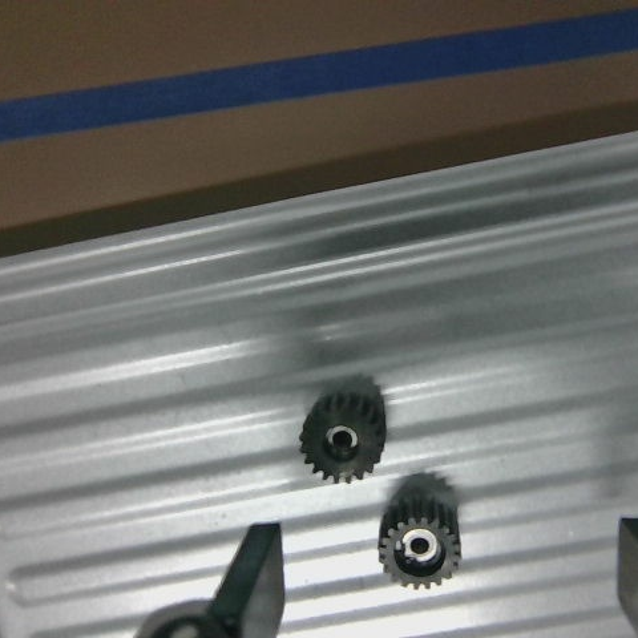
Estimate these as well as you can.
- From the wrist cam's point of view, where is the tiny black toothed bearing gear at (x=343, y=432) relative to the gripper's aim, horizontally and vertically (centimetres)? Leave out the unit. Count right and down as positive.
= [-2.7, -2.8]
